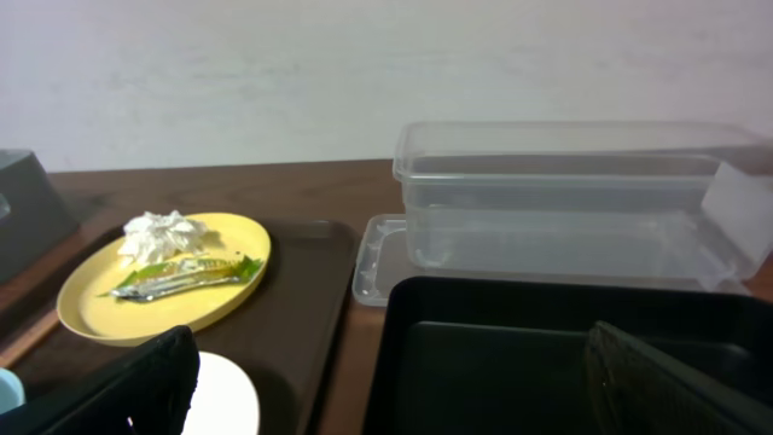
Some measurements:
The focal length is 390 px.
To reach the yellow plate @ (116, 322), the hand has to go left.
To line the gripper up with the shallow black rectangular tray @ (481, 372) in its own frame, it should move 6.9cm right and 14.4cm down.
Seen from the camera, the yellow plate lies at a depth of 33.2cm.
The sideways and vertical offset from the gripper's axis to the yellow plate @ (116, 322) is 22.9cm left and 14.9cm down.
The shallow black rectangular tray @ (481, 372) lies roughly 20.8cm from the fingertips.
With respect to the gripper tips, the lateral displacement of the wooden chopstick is 29.2cm left.
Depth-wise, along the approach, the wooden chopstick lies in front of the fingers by 17.4cm.
